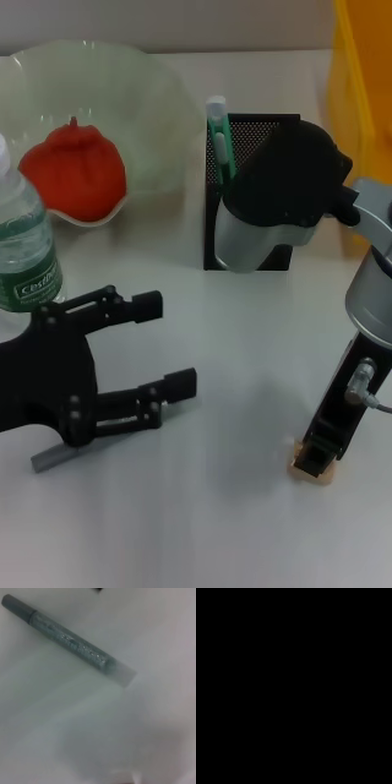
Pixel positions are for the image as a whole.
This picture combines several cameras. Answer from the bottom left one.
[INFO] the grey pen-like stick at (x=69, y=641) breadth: 1.4 centimeters
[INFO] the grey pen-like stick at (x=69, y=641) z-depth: 19.9 centimeters
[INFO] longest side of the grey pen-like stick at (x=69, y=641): 13.1 centimeters
